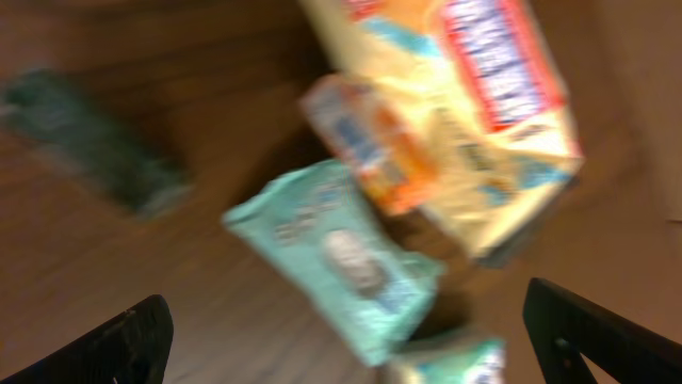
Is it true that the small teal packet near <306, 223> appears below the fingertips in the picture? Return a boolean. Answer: False.
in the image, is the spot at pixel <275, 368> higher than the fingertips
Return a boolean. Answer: False.
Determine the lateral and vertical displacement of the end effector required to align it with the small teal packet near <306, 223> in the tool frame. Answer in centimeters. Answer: Left: 1.8 cm, then down: 2.4 cm.
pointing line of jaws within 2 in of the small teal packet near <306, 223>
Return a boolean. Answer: True
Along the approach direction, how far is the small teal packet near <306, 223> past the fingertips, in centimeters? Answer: 9.3 cm.
